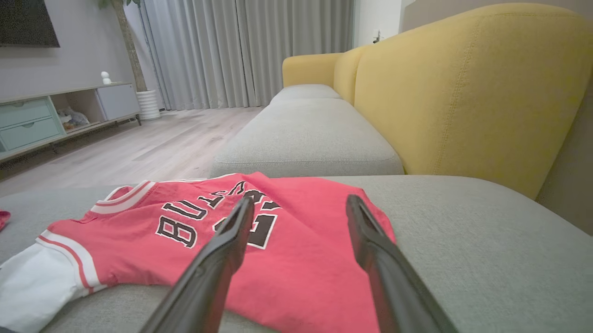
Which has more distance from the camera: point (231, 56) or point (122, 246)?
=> point (231, 56)
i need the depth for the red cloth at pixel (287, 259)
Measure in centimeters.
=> approximately 22.4 cm
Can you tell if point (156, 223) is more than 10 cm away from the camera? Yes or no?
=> yes
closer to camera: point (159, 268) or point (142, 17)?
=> point (159, 268)
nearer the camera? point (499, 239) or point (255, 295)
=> point (255, 295)
